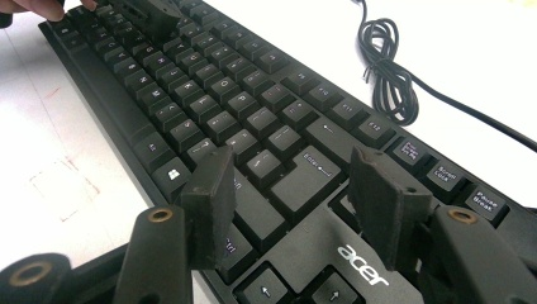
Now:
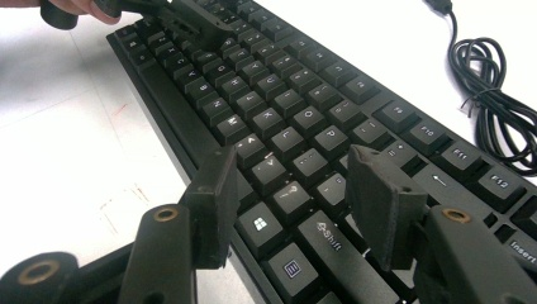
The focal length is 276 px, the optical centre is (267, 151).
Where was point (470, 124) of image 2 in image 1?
[370, 90]
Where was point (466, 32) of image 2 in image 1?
[375, 15]
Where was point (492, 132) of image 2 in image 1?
[384, 94]
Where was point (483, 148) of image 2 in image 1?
[376, 108]
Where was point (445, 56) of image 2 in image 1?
[356, 35]
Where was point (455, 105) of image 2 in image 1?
[359, 75]
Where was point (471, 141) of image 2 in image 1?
[369, 104]
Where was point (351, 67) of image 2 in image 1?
[267, 44]
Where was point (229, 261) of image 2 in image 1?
hidden
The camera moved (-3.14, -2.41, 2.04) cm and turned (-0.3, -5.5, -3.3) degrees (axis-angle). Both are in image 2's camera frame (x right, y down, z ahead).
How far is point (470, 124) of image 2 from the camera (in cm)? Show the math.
Match in image 1: (370, 90)
Lens distortion: small
Corrected for the turn = (370, 90) rotated by (0.3, 5.5, 3.3) degrees = (405, 93)
Parallax in x = 405 − 470 = -65 px
Pixels from centre = 405 − 267 = 138 px
Depth = (focal length × move right − pixels from centre × move ahead) ÷ parallax = (276 × (-3.14) − 138 × 2.04) ÷ (-65) = (-866.64 − 281.52) ÷ (-65) = -1148.16 ÷ (-65) = 17.7 cm
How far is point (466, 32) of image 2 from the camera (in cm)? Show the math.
Match in image 1: (375, 15)
Lens distortion: small
Corrected for the turn = (375, 15) rotated by (0.3, 5.5, 3.3) degrees = (415, 15)
Parallax in x = 415 − 466 = -51 px
Pixels from centre = 415 − 267 = 148 px
Depth = (focal length × move right − pixels from centre × move ahead) ÷ parallax = (276 × (-3.14) − 148 × 2.04) ÷ (-51) = (-866.64 − 301.92) ÷ (-51) = -1168.56 ÷ (-51) = 22.9 cm
